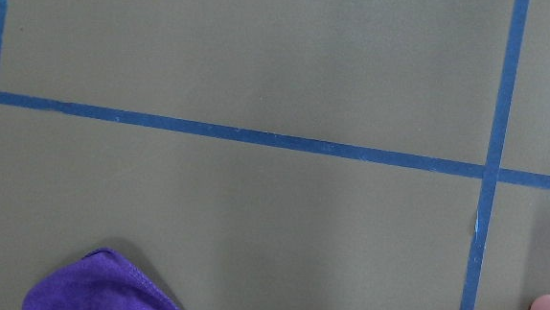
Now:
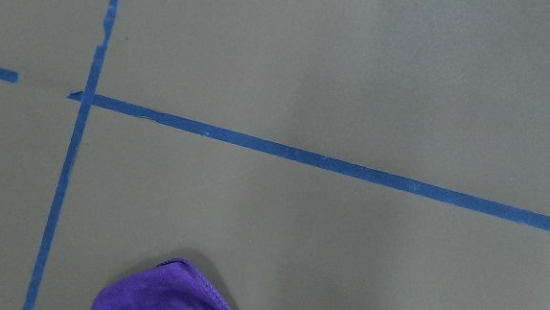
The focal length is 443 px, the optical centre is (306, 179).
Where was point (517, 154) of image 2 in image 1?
[423, 104]
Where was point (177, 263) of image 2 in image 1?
[102, 253]
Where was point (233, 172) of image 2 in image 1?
[148, 155]
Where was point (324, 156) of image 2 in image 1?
[237, 128]
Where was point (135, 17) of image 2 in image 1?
[27, 6]
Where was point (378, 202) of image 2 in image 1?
[296, 168]
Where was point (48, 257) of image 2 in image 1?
out of view
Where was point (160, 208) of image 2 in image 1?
[79, 200]
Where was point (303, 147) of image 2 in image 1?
[215, 121]
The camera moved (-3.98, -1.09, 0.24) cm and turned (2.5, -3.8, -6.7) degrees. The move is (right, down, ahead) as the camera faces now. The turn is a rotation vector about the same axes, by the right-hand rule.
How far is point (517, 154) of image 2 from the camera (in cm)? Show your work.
Same point in image 1: (423, 104)
Lens distortion: small
With the camera's turn undone = (423, 104) rotated by (-2.5, 3.8, 6.7) degrees = (461, 138)
Shift in x = 461 - 517 = -56 px
Pixels from centre = 461 - 306 = 155 px
Depth = (focal length * move right - pixels from centre * move ahead) / shift = (443 * (-3.98) - 155 * 0.24) / (-56) = (-1763.14 - 37.2) / (-56) = -1800.34 / (-56) = 32.1 cm
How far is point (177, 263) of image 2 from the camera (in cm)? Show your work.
Same point in image 1: (102, 253)
Lens distortion: small
With the camera's turn undone = (102, 253) rotated by (-2.5, 3.8, 6.7) degrees = (127, 248)
Shift in x = 127 - 177 = -50 px
Pixels from centre = 127 - 306 = -179 px
Depth = (focal length * move right - pixels from centre * move ahead) / shift = (443 * (-3.98) - (-179) * 0.24) / (-50) = (-1763.14 - (-42.96)) / (-50) = -1720.18 / (-50) = 34.4 cm
